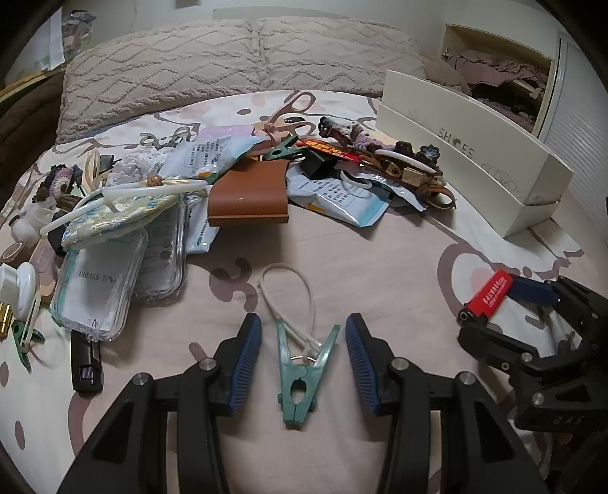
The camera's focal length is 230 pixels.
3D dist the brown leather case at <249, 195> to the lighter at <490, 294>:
17.1 cm.
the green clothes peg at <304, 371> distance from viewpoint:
9.8 cm.
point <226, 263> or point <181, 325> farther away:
Point <226, 263>.
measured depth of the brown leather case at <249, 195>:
12.2 cm.
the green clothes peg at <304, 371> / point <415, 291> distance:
8.6 cm.
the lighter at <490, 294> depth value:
12.3 cm.
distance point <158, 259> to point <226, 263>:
4.3 cm.
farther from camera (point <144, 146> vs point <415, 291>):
Point <144, 146>.
